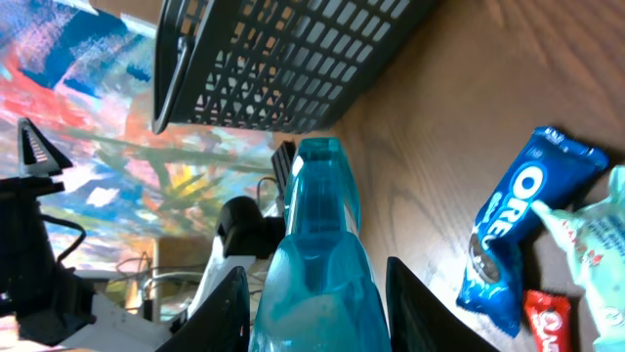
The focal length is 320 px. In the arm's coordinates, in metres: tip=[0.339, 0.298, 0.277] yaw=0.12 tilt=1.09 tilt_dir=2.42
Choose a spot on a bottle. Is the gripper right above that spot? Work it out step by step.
Bottle: at (319, 314)
Going straight down, the gripper lands at: (572, 280)
Error right in the picture ~ 0.022 m (as if seen from straight overhead; perspective puts the point's pixel left of the landing spot)
Error up in the picture ~ -0.003 m
Picture right, in the arm's axes = (cos(yaw), sin(yaw)) = (cos(0.12), sin(0.12)) = (0.993, 0.120)
Picture up, in the arm's axes = (-sin(yaw), cos(yaw)) = (-0.120, 0.993)
Move = error right * picture right + error up * picture up = 0.022 * (0.993, 0.120) + (-0.003) * (-0.120, 0.993) = (0.022, 0.000) m
Target = tip + move = (0.339, 0.298) + (0.022, 0.000) = (0.361, 0.298) m
Distance to move = sqrt(0.022**2 + 0.000**2) = 0.022 m
Lined up (within 0.02 m)? 0.022 >= 0.02, so no
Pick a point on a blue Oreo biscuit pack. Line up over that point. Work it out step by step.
Blue Oreo biscuit pack: at (559, 164)
Going straight down, the gripper lands at: (572, 280)
Error right in the picture ~ 0.008 m (as if seen from straight overhead; perspective puts the point's pixel left of the landing spot)
Error up in the picture ~ 0.093 m
Picture right, in the arm's axes = (cos(yaw), sin(yaw)) = (cos(0.12), sin(0.12)) = (0.993, 0.120)
Picture up, in the arm's axes = (-sin(yaw), cos(yaw)) = (-0.120, 0.993)
Move = error right * picture right + error up * picture up = 0.008 * (0.993, 0.120) + 0.093 * (-0.120, 0.993) = (-0.003, 0.093) m
Target = tip + move = (0.339, 0.298) + (-0.003, 0.093) = (0.336, 0.391) m
Distance to move = sqrt((-0.003)**2 + 0.093**2) = 0.093 m
Already lined up (within 0.02 m)? 0.093 >= 0.02, so no
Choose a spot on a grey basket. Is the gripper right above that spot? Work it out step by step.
Grey basket: at (268, 64)
Going straight down, the gripper lands at: (572, 280)
Error right in the picture ~ -0.222 m
Error up in the picture ~ 0.253 m
Picture right, in the arm's axes = (cos(yaw), sin(yaw)) = (cos(0.12), sin(0.12)) = (0.993, 0.120)
Picture up, in the arm's axes = (-sin(yaw), cos(yaw)) = (-0.120, 0.993)
Move = error right * picture right + error up * picture up = -0.222 * (0.993, 0.120) + 0.253 * (-0.120, 0.993) = (-0.251, 0.225) m
Target = tip + move = (0.339, 0.298) + (-0.251, 0.225) = (0.088, 0.523) m
Distance to move = sqrt((-0.251)**2 + 0.225**2) = 0.337 m
Lined up (within 0.02 m)? 0.337 >= 0.02, so no
